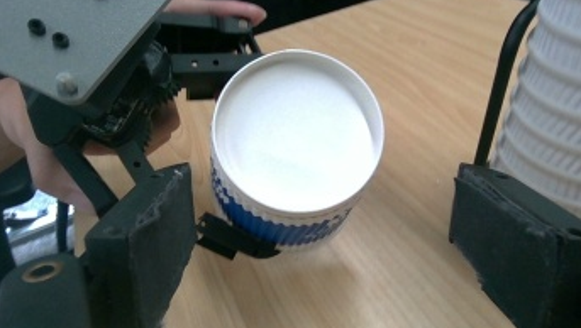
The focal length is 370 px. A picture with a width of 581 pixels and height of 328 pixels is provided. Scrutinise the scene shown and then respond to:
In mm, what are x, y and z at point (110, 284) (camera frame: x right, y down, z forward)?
(-32, 22, 65)

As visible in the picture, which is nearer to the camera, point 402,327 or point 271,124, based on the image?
point 271,124

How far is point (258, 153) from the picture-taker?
13.5cm

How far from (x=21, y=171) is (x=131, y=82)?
30.2cm

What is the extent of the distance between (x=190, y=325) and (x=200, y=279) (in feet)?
0.095

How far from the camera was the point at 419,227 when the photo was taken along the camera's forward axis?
0.239 meters

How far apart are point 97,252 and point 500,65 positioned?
0.176 m

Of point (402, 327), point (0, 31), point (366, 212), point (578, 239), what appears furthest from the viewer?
point (366, 212)

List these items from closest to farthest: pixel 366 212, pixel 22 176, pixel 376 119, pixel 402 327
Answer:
pixel 376 119, pixel 402 327, pixel 366 212, pixel 22 176

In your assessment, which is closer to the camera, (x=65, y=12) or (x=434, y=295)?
(x=65, y=12)

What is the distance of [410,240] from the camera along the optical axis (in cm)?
23.2

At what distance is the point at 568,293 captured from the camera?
6.6cm

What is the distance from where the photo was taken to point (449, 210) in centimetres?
24.6

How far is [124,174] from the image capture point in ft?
1.045

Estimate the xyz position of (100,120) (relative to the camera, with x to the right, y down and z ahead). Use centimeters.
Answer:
(-8.1, -1.8, 15.6)

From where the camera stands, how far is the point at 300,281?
0.220 metres

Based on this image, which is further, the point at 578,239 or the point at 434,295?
the point at 434,295

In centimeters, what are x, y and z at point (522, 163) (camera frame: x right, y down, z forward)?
(11.1, 0.0, 17.6)

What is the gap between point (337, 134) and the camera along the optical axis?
0.139 meters

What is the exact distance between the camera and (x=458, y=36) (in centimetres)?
44.3

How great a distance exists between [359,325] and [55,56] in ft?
0.600

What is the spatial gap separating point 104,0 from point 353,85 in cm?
9.0
